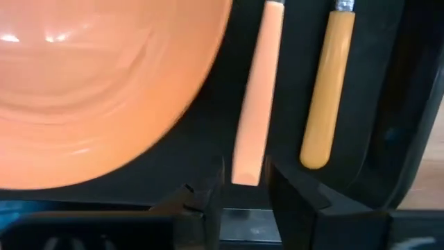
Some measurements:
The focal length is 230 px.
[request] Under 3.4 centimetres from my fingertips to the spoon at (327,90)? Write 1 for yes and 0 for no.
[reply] 0
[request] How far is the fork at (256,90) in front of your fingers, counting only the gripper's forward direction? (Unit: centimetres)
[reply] 2.9 centimetres
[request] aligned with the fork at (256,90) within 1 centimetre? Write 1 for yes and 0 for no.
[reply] 0
